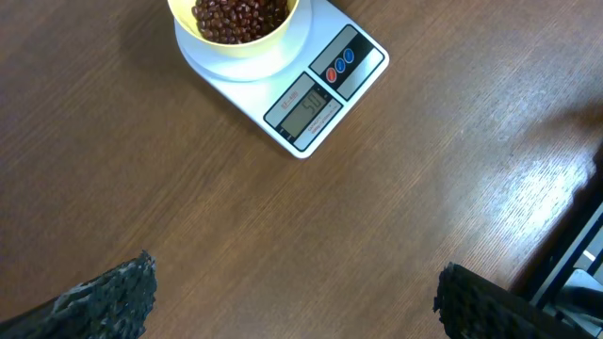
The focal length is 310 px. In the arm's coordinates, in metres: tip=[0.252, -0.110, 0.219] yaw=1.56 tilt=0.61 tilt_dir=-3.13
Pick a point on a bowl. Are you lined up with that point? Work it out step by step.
Bowl: pixel (248, 50)
Going straight down, the gripper lands at: (304, 235)
Gap right in the image ~ -0.052 m
Gap up in the image ~ 0.166 m
Image right, in the arm's axes = (cos(yaw), sin(yaw)) = (cos(1.56), sin(1.56)) = (0.011, 1.000)
Image up, in the arm's axes = (-sin(yaw), cos(yaw)) = (-1.000, 0.011)
Move = gap right * image right + gap up * image up = -0.052 * (0.011, 1.000) + 0.166 * (-1.000, 0.011) = (-0.167, -0.050) m
New position = tip + move = (0.252, -0.110) + (-0.167, -0.050) = (0.085, -0.160) m
Length of the move = sqrt((-0.167)**2 + (-0.050)**2) = 0.174 m
Lined up (within 0.02 m)? 0.174 >= 0.02, so no
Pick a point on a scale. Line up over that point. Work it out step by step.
Scale: pixel (296, 88)
Going straight down, the gripper lands at: (304, 235)
Gap right in the image ~ -0.010 m
Gap up in the image ~ 0.152 m
Image right, in the arm's axes = (cos(yaw), sin(yaw)) = (cos(1.56), sin(1.56)) = (0.011, 1.000)
Image up, in the arm's axes = (-sin(yaw), cos(yaw)) = (-1.000, 0.011)
Move = gap right * image right + gap up * image up = -0.010 * (0.011, 1.000) + 0.152 * (-1.000, 0.011) = (-0.152, -0.008) m
New position = tip + move = (0.252, -0.110) + (-0.152, -0.008) = (0.100, -0.118) m
Length of the move = sqrt((-0.152)**2 + (-0.008)**2) = 0.152 m
Lined up before the move (within 0.02 m)? 0.152 >= 0.02, so no
